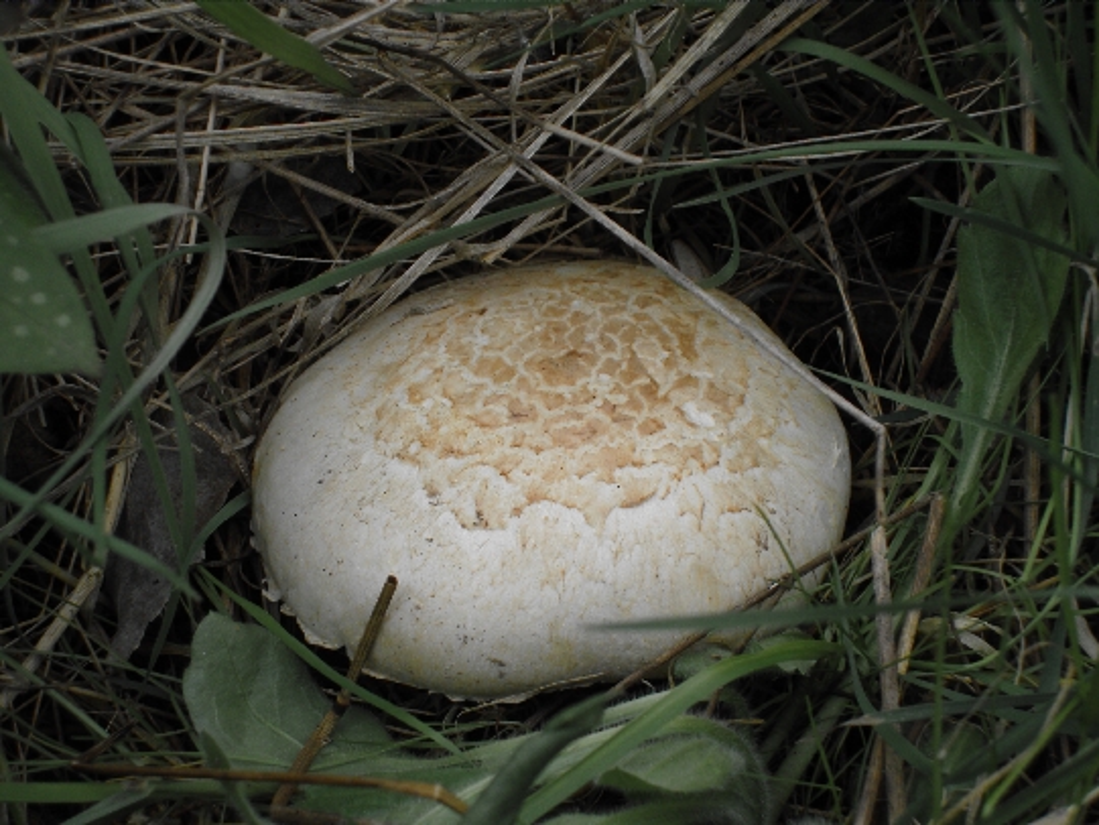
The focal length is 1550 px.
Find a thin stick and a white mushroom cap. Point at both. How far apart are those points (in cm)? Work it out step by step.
Thin stick: at (772, 590), depth: about 27.0 cm
White mushroom cap: at (543, 478), depth: about 27.2 cm
Difference in the image plane: about 4.5 cm
Depth difference = 27.2 - 27.0 = 0.2 cm
Total distance = sqrt(difference in the image plane^2 + depth difference^2) = sqrt(4.5^2 + 0.2^2) = 4.5 cm
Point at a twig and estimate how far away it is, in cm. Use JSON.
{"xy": [342, 695], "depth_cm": 27.5}
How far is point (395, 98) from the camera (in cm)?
31.9
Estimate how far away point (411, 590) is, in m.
0.27
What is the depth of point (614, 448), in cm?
27.4
